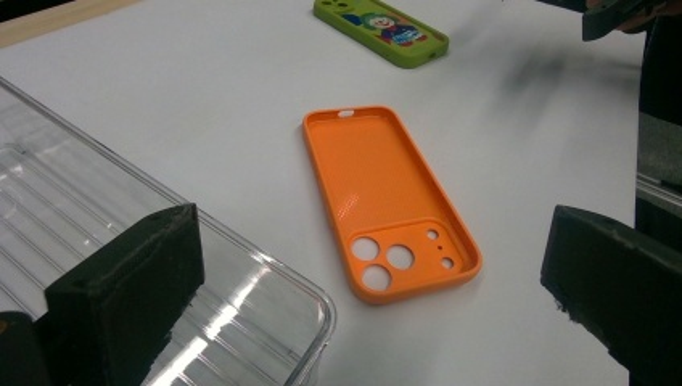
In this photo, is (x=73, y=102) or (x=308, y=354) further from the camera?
(x=73, y=102)

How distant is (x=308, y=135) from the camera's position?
0.813 feet

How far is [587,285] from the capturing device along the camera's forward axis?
7.5 centimetres

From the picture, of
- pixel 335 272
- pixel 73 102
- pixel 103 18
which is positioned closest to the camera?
pixel 335 272

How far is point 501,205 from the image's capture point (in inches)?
9.32

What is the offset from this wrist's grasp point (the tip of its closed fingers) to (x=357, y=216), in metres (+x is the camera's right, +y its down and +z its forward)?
(0.001, 0.007, 0.102)

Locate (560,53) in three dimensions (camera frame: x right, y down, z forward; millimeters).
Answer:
(249, -158, 392)

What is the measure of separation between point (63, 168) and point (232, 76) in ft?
0.47

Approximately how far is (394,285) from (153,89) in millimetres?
241

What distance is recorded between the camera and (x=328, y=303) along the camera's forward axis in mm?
179

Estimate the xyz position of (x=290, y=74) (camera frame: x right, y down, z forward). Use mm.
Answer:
(-45, -105, 310)

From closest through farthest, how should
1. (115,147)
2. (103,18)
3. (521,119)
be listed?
(115,147) < (521,119) < (103,18)

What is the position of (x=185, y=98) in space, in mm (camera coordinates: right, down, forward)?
(-123, -74, 275)

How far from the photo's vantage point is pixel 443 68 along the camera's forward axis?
34.5 centimetres

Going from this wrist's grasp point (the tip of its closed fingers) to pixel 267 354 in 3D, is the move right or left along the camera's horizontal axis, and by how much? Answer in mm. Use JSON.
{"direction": "left", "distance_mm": 43}

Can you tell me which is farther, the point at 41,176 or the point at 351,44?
the point at 351,44

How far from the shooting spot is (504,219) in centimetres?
22.9

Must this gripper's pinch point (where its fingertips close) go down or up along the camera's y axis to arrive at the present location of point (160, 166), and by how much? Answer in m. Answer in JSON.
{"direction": "up", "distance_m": 0.025}

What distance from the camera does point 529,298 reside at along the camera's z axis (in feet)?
0.64

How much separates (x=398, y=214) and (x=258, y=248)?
0.286ft

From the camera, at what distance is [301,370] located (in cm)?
15.5

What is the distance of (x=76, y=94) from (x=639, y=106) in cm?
50.5

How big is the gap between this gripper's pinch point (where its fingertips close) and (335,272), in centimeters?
8.7

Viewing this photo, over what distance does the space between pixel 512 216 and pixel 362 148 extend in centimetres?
11.2

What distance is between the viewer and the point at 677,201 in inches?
44.08

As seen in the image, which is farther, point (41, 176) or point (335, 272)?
point (41, 176)

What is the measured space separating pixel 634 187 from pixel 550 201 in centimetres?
8.0
